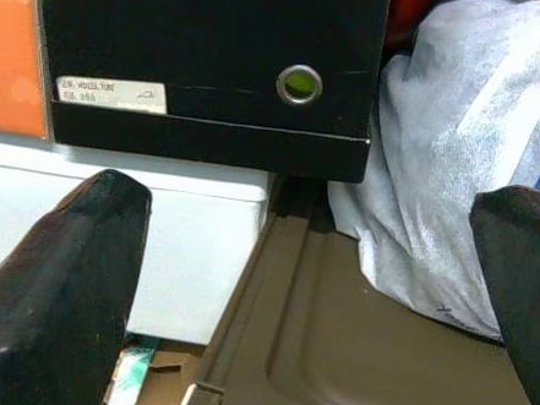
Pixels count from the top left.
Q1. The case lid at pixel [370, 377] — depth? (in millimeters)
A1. 268 mm

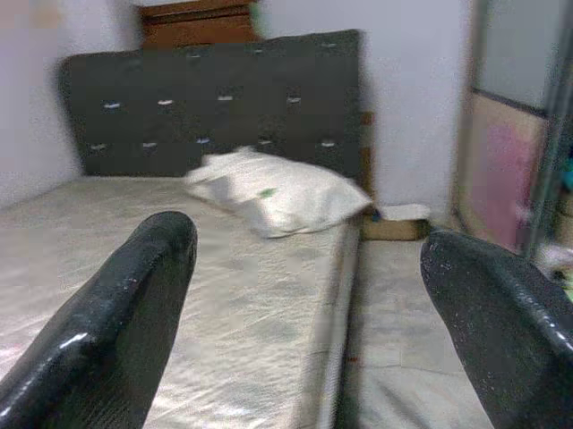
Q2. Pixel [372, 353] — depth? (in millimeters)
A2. 969 mm

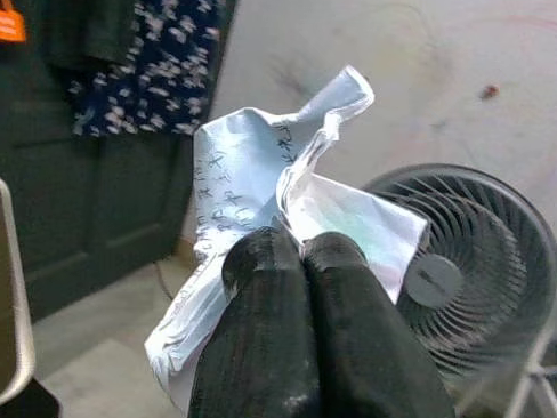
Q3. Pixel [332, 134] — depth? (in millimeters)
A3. 116 mm

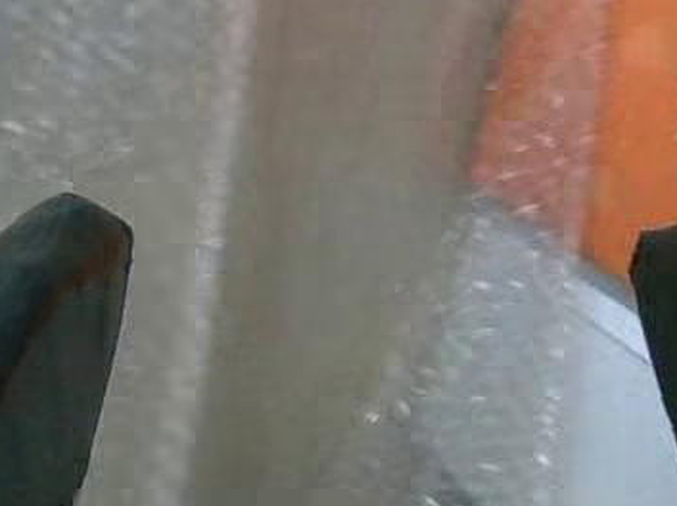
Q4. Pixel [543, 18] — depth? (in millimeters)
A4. 330 mm

